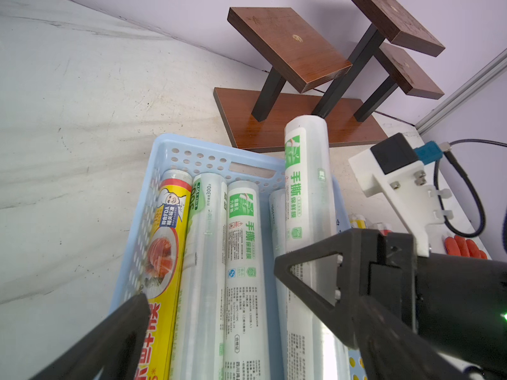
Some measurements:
For the fingers to line up with the light blue basket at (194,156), the hand should shift seventy-five millimetres to the left.
To be level with the light blue basket, the gripper must still advance one hundred ninety-two millimetres.
